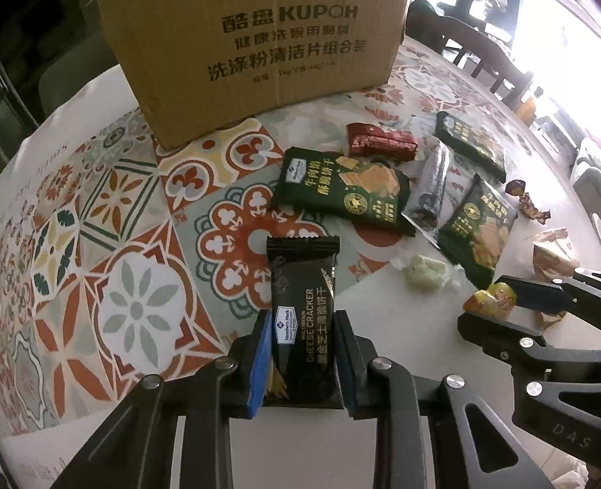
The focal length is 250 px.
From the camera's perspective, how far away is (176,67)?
4.43 inches

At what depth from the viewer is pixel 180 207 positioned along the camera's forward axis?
15.2 cm

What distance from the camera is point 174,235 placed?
5.68 inches

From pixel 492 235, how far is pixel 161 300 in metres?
0.221

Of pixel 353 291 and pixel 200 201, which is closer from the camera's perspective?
pixel 353 291

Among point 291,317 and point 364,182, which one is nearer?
point 291,317

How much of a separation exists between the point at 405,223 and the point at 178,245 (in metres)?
0.141

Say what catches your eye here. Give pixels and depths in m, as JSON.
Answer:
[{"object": "cardboard box", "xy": [265, 54], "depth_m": 0.135}, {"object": "black cheese cracker packet", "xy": [303, 292], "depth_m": 0.115}]

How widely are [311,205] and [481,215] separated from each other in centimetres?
12.2

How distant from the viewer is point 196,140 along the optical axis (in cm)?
17.8

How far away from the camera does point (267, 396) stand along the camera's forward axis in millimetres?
98

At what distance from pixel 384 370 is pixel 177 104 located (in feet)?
0.626

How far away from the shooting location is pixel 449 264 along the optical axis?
13.7 cm

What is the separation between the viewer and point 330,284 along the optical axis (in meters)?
0.118

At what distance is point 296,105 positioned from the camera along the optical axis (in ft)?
0.640

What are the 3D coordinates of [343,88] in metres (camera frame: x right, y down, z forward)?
(0.039, -0.147, 0.196)

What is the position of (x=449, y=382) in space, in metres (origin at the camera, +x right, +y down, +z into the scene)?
(0.048, 0.044, 0.060)

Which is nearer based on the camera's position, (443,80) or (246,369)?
(246,369)
